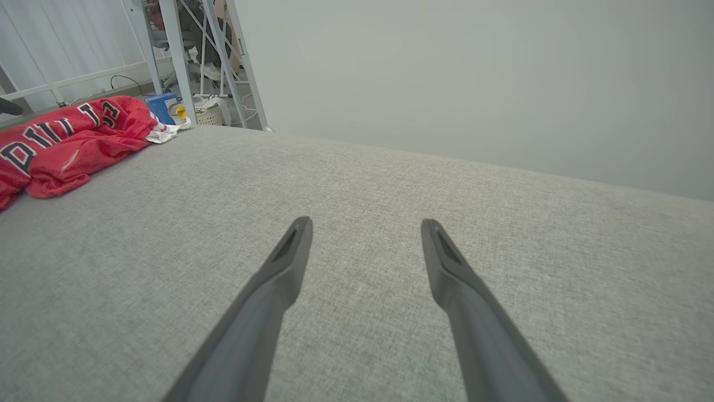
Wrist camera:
the spot at pixel (409,187) camera depth - 21 centimeters
the spot at pixel (156,103) camera distance - 133 centimeters
camera-nearest of the spot at pixel (363,217) and the spot at pixel (411,266) - the spot at pixel (411,266)
far object the spot at pixel (48,136) vs the spot at pixel (363,384) - the spot at pixel (48,136)
the spot at pixel (651,101) range from camera - 30 centimeters
the spot at pixel (411,266) to the spot at pixel (409,187) straight line - 8 centimeters
